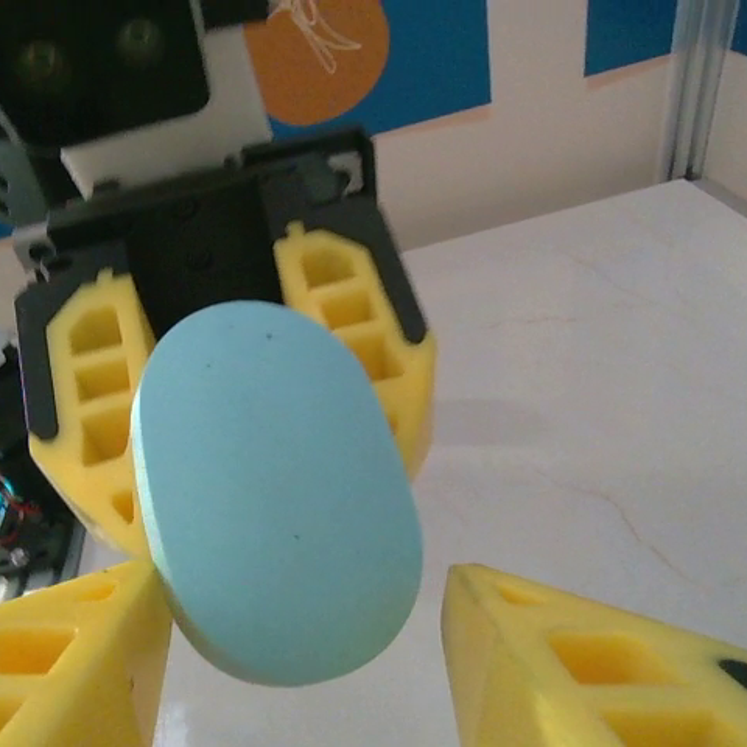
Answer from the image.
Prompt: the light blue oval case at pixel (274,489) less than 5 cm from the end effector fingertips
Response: Yes

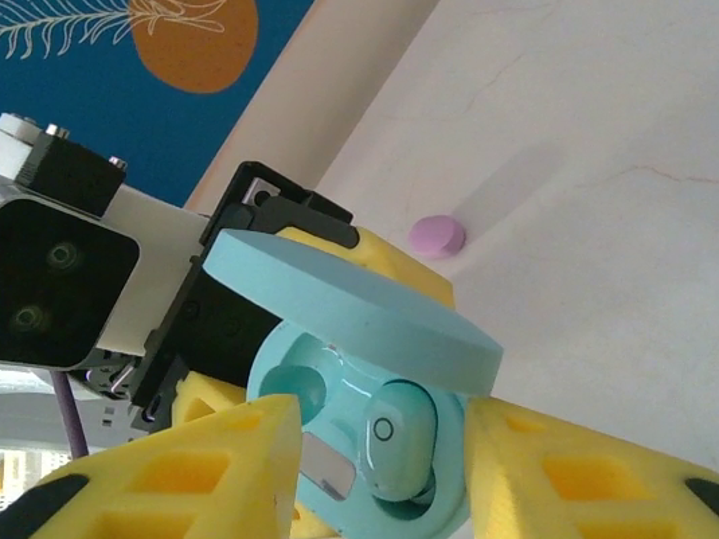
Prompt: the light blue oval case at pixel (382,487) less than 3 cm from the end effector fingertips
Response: Yes

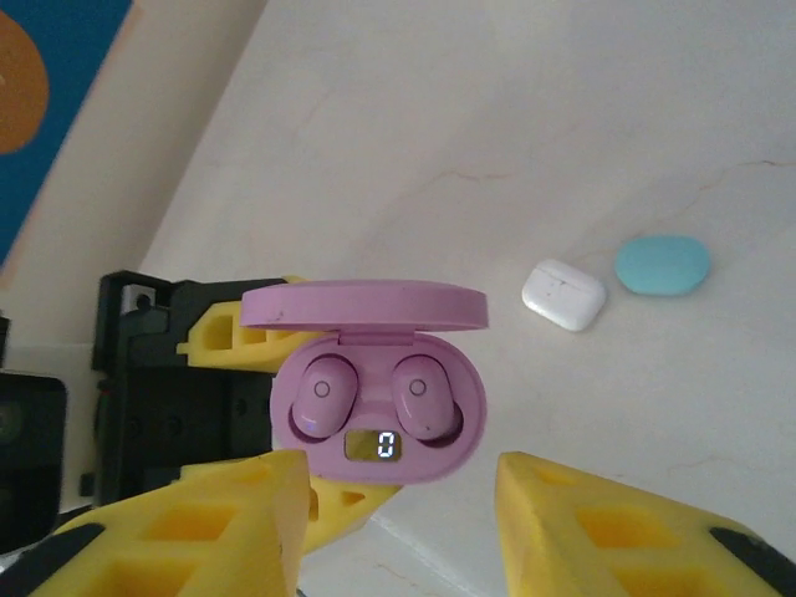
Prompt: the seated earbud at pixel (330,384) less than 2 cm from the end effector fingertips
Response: No

